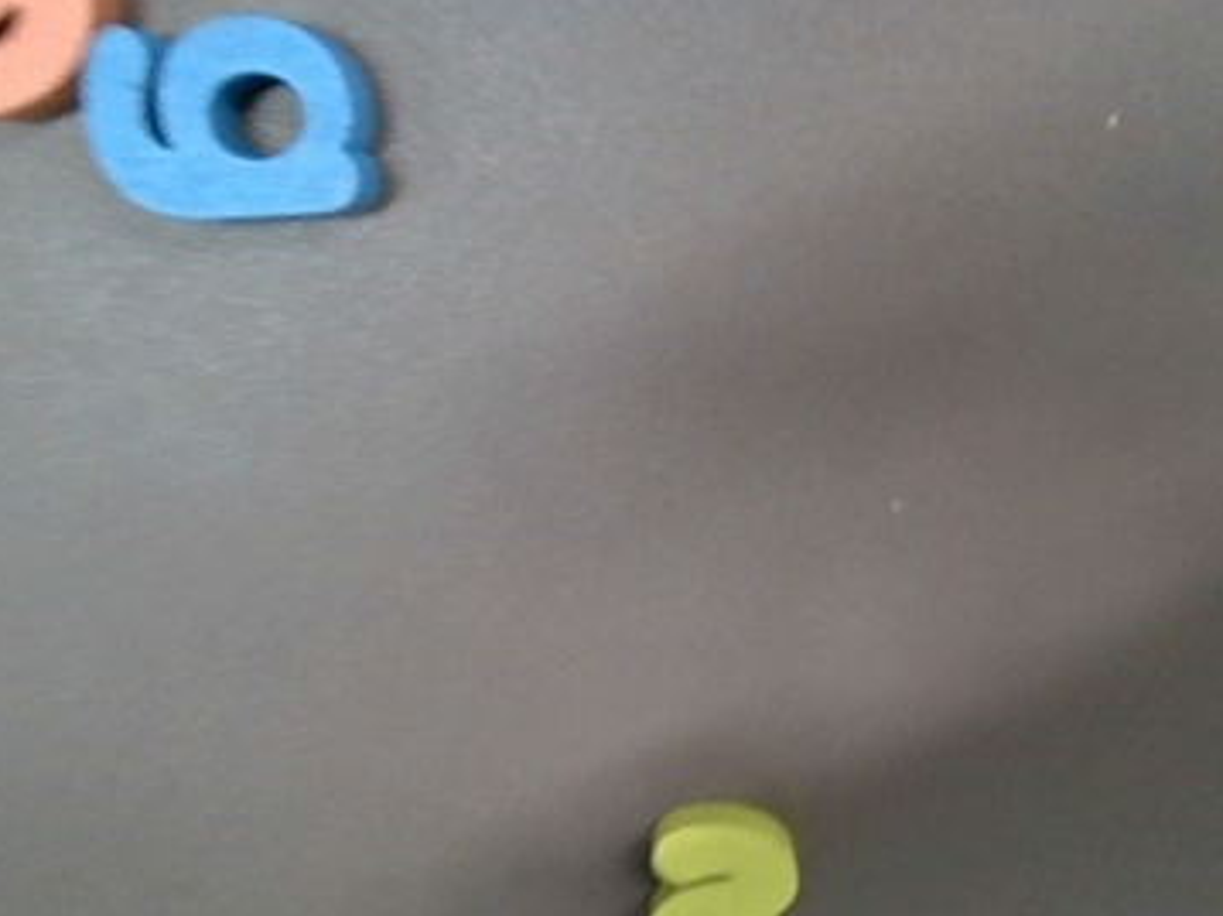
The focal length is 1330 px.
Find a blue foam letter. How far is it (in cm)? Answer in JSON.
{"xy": [165, 97], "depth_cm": 15.9}
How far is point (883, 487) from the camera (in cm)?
17.7
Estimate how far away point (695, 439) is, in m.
0.176
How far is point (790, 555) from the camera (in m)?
0.179
